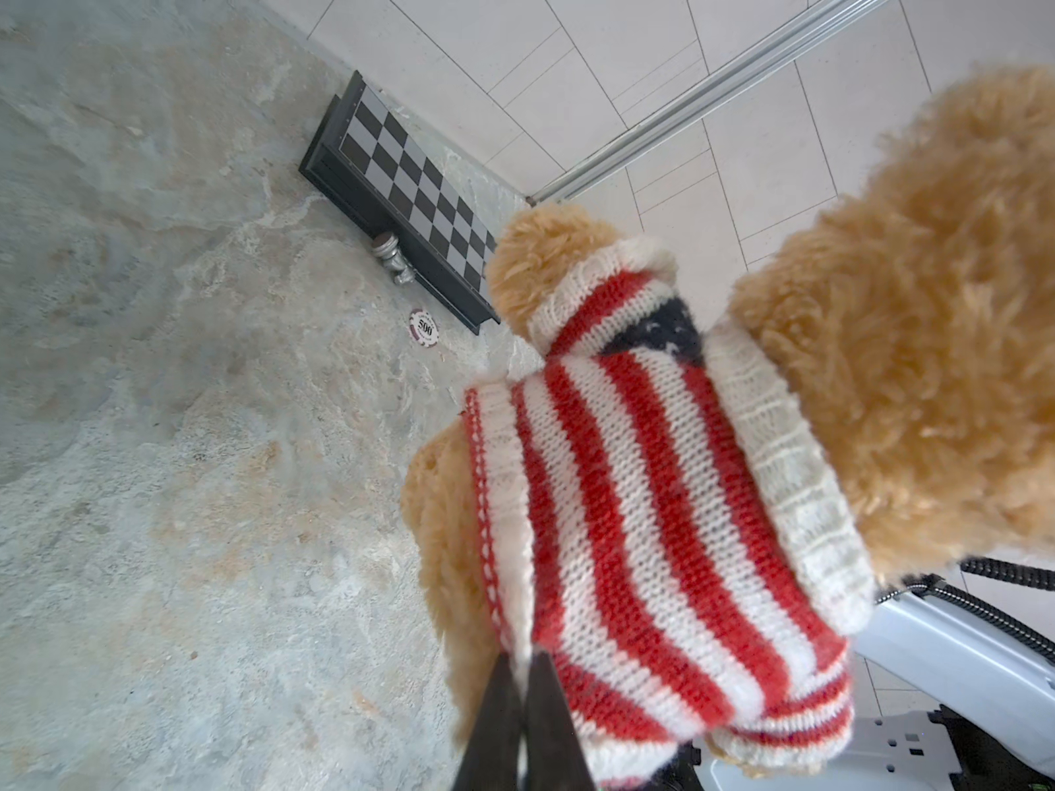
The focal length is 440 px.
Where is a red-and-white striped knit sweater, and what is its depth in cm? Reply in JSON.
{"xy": [672, 548], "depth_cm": 9.5}
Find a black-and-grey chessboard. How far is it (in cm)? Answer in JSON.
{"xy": [368, 166], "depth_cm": 42.6}
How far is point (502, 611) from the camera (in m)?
0.09
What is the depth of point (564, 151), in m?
0.76
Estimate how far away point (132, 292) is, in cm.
27.4
